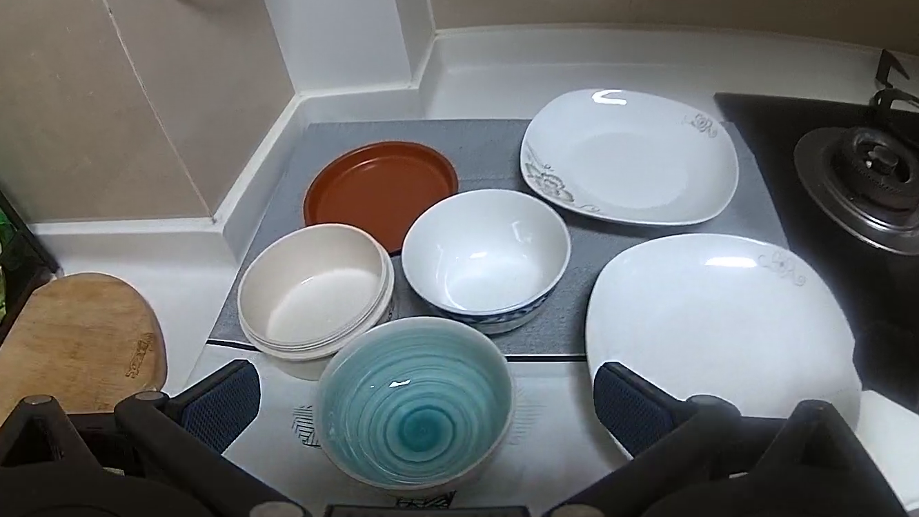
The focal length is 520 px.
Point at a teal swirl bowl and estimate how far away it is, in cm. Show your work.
Position in the image: (414, 402)
Edge pixels: (314, 403), (514, 403)
Size in pixels = 514 - 314 = 200 px
Real size ≈ 12.0 cm
Depth = focal length * real size / size in pixels = 520 * 12.0 / 200 = 31.2 cm
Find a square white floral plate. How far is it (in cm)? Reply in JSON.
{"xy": [631, 157], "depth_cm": 48.5}
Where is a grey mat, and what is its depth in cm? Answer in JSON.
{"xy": [486, 153], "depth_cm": 51.5}
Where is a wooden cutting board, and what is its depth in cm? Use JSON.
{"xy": [73, 346], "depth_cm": 40.7}
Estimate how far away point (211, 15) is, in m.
0.415
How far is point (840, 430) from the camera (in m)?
0.068
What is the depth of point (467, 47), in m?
0.657
